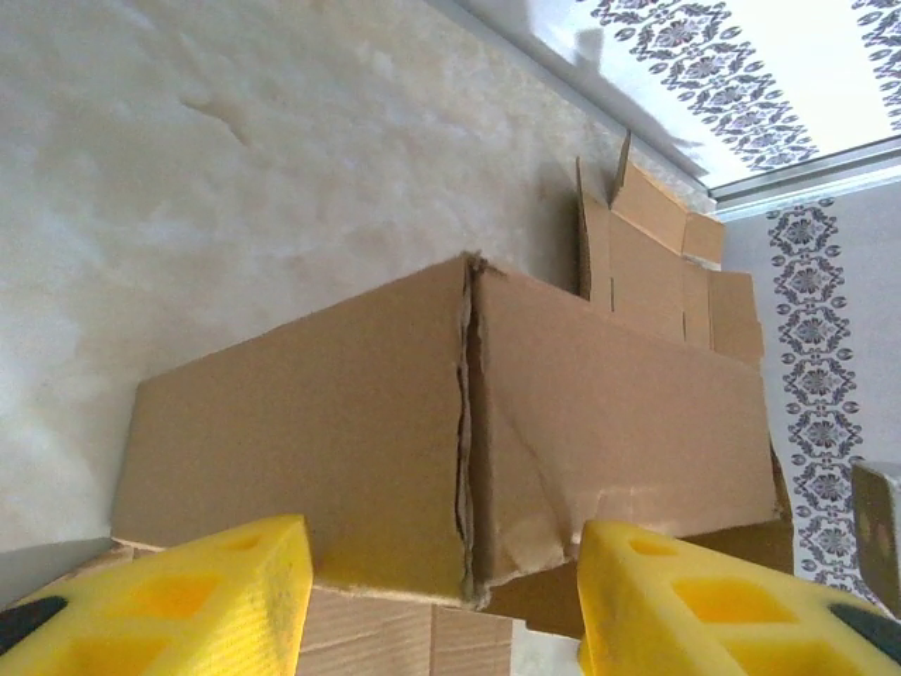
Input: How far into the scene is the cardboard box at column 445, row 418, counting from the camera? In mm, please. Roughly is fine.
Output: 90 mm
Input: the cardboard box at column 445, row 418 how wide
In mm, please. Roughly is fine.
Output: 57 mm
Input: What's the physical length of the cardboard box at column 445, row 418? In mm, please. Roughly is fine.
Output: 196 mm
